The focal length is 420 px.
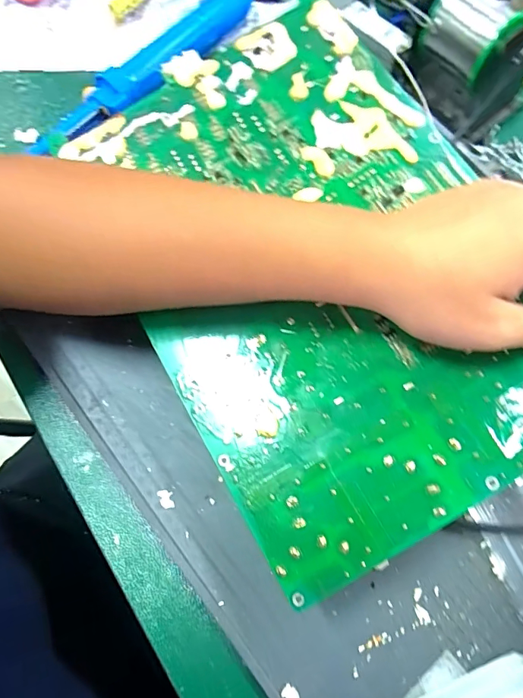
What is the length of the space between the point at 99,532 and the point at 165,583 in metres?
0.052

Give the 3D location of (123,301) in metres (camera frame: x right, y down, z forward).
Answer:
(-0.076, -0.025, 0.249)

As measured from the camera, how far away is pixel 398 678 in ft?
0.693

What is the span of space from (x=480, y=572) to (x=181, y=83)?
37.8cm

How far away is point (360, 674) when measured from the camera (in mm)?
213

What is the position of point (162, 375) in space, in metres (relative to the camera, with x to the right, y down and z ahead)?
(-0.065, 0.020, 0.290)

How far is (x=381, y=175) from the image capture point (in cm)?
26.5

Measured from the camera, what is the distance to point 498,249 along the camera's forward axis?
0.607ft

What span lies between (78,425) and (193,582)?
0.125m

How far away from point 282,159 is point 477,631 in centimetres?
31.0

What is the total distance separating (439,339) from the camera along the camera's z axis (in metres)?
0.202

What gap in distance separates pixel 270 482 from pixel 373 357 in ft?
0.294

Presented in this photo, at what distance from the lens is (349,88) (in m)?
0.288

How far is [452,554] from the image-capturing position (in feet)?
0.768

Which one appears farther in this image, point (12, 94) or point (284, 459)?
point (12, 94)

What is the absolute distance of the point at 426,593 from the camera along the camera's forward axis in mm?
227

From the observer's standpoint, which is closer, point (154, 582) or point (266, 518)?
point (266, 518)

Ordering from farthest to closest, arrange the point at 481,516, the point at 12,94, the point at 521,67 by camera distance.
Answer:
the point at 12,94, the point at 521,67, the point at 481,516

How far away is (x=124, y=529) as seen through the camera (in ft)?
0.842

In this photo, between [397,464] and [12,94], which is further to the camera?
[12,94]

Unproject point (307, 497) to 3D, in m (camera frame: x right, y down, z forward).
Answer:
(0.025, 0.081, 0.218)

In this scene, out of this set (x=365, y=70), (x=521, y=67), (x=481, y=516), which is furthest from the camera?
(x=521, y=67)

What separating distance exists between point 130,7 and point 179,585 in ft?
1.575
